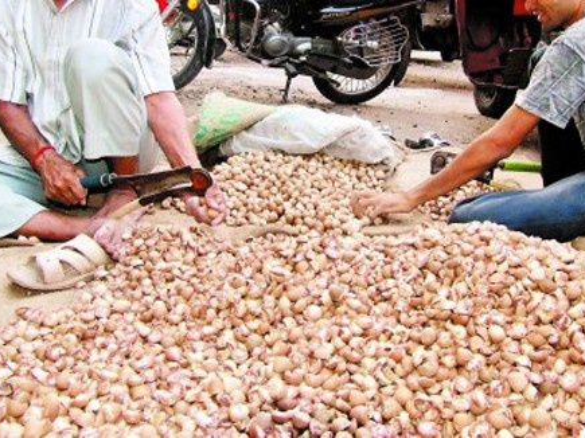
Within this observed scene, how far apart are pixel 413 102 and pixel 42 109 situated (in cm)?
378

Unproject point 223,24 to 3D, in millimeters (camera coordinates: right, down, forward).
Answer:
(-474, -1344, 4997)

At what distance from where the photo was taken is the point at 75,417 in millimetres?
1385

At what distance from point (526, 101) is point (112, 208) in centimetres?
131

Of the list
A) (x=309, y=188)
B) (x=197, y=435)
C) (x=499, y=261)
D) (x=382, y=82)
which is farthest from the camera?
(x=382, y=82)

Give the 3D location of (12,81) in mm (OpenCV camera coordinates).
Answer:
(-865, -427, 2248)

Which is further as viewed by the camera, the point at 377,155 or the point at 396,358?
the point at 377,155

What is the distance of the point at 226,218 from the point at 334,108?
9.32 feet

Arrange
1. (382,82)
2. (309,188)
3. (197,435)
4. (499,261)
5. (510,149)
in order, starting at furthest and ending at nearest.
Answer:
(382,82)
(309,188)
(510,149)
(499,261)
(197,435)

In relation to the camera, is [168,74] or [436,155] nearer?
[168,74]

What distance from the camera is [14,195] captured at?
2260 millimetres

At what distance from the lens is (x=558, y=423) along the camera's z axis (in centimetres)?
137

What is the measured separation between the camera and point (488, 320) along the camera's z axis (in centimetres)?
156

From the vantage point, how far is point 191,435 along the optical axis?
1341mm

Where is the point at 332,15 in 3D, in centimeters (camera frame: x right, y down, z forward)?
(27, -137, 486)

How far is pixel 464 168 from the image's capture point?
87.7 inches

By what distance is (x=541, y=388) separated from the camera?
1431 millimetres

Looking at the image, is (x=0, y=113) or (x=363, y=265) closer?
(x=363, y=265)

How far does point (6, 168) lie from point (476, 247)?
152 centimetres

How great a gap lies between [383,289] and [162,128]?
3.22 ft

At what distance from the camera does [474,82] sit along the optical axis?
164 inches

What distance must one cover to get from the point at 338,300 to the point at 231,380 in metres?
0.36

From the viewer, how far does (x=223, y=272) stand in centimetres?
190
